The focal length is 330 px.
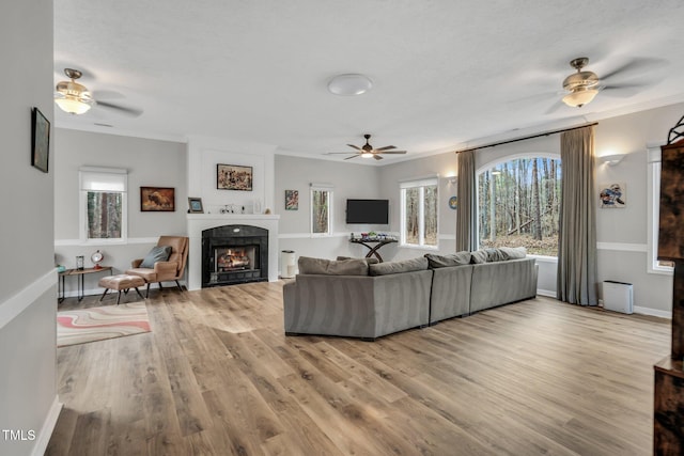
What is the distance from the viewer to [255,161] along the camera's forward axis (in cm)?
681

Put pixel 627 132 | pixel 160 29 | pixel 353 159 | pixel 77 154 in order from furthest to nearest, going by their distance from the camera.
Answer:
pixel 353 159 > pixel 77 154 > pixel 627 132 > pixel 160 29

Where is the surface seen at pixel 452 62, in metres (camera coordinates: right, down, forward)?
(1.09, -1.63, 3.24)

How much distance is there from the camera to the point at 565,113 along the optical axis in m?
4.81

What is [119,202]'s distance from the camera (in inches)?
229

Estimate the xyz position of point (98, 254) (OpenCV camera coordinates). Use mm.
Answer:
(-4063, 446, 5492)

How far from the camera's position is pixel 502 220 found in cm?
643

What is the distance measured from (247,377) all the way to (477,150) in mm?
5831

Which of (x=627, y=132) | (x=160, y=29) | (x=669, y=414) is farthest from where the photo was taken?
(x=627, y=132)

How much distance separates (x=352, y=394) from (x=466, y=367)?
3.60ft

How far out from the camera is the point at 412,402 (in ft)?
7.57

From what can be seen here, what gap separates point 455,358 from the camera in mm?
3043

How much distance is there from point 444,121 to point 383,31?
2.85 meters

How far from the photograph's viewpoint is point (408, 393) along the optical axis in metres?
2.42

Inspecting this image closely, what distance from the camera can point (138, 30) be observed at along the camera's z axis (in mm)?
2674

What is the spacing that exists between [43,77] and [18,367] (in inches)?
60.8

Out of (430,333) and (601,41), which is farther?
(430,333)

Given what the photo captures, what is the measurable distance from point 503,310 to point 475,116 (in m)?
2.89

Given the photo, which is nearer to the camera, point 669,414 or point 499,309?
point 669,414

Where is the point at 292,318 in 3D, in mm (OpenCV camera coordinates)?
(-549, 1003, 3629)

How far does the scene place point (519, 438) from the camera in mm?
1926

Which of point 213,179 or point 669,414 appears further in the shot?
point 213,179

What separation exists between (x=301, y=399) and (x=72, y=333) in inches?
120
